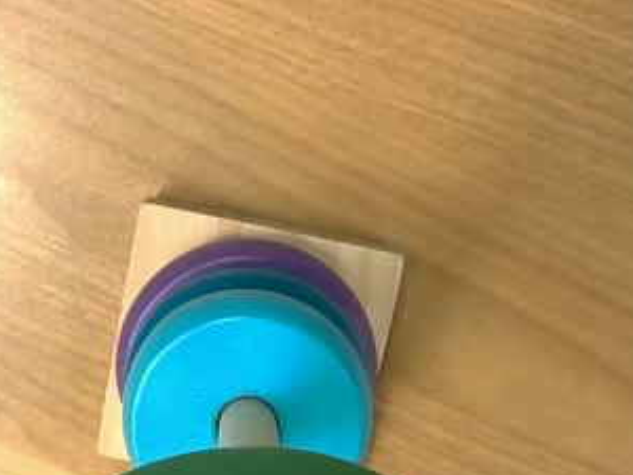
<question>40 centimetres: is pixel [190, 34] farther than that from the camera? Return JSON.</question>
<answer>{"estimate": false}</answer>
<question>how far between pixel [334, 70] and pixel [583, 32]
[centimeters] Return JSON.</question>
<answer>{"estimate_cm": 8.0}</answer>
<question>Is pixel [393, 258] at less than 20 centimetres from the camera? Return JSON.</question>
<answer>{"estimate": false}</answer>
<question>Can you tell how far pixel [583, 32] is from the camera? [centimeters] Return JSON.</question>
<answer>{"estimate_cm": 26.9}</answer>
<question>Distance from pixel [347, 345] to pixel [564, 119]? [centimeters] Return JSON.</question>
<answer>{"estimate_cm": 11.9}</answer>
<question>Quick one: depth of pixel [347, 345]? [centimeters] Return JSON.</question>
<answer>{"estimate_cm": 20.4}</answer>
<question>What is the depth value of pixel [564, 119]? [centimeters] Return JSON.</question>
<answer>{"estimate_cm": 27.3}</answer>
